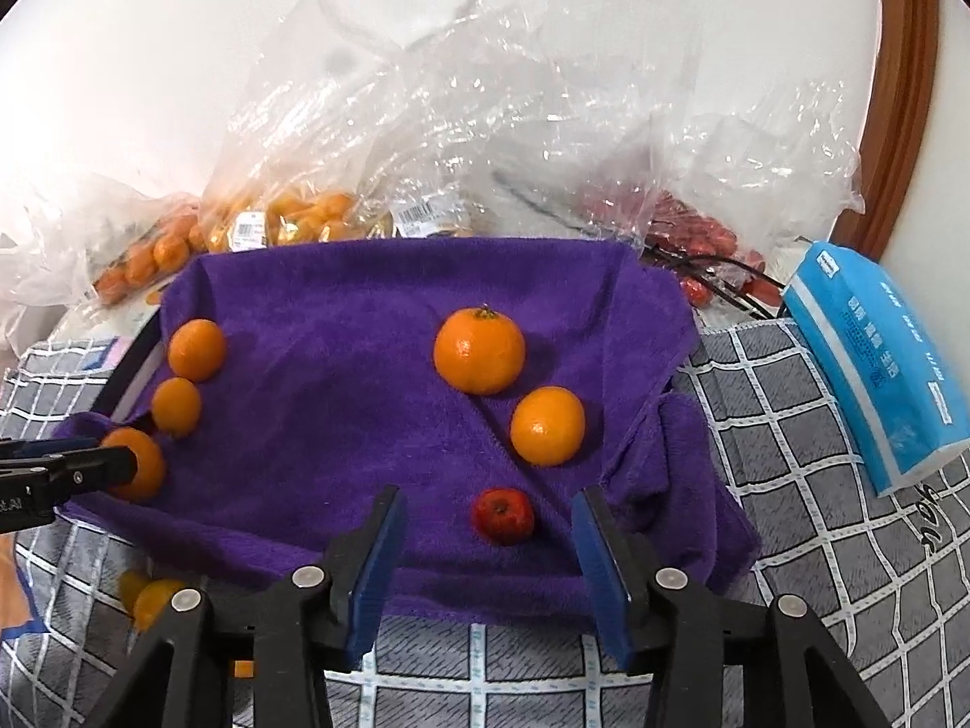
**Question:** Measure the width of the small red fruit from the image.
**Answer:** 25 mm.

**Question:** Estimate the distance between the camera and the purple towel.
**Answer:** 230 mm.

